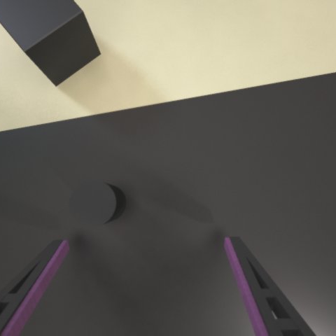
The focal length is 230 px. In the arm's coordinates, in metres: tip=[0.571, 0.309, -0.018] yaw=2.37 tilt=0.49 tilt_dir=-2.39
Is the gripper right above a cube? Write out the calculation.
Cube: pixel (48, 33)
Spot straight below the gripper: (148, 238)
Error right in the image ≈ -0.038 m
Error up in the image ≈ 0.085 m
Image right, in the arm's axes = (cos(yaw), sin(yaw)) = (cos(2.37), sin(2.37)) = (-0.717, 0.697)
Image up, in the arm's axes = (-sin(yaw), cos(yaw)) = (-0.697, -0.717)
Move = error right · image right + error up · image up = -0.038 · (-0.717, 0.697) + 0.085 · (-0.697, -0.717) = (-0.032, -0.087) m
Target = tip + move = (0.571, 0.309) + (-0.032, -0.087) = (0.539, 0.222) m
Distance to move = √((-0.032)² + (-0.087)²) = 0.093 m
Lined up (within 0.02 m)? 0.093 ≥ 0.02, so no
